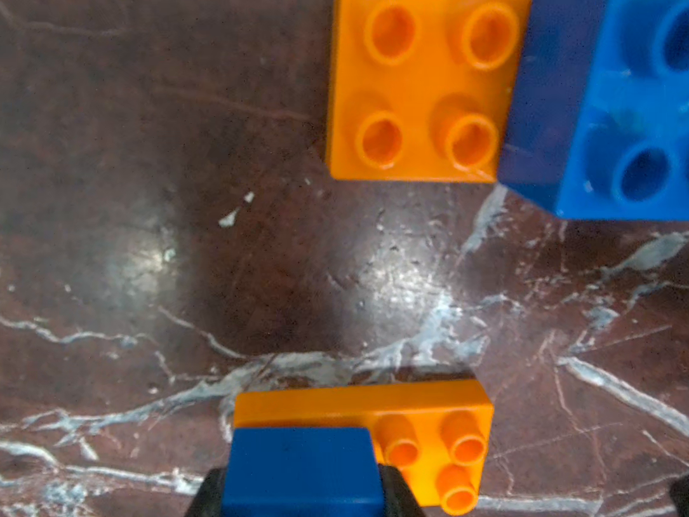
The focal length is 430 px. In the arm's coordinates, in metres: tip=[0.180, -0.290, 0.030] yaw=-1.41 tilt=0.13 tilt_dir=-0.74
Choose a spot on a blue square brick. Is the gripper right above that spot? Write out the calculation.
Blue square brick: at (298, 456)
Where the gripper would land: (299, 484)
Error right in the picture: about -0.001 m
Error up in the picture: about 0.009 m
Picture right, in the arm's axes = (cos(yaw), sin(yaw)) = (cos(-1.41), sin(-1.41)) = (0.160, -0.987)
Picture up, in the arm's axes = (-sin(yaw), cos(yaw)) = (0.987, 0.160)
Move = error right * picture right + error up * picture up = -0.001 * (0.160, -0.987) + 0.009 * (0.987, 0.160) = (0.009, 0.002) m
New position = tip + move = (0.180, -0.290) + (0.009, 0.002) = (0.189, -0.288) m
Distance to move = sqrt(0.009^2 + 0.002^2) = 0.009 m
Lined up (within 0.02 m)? 0.009 < 0.02, so yes
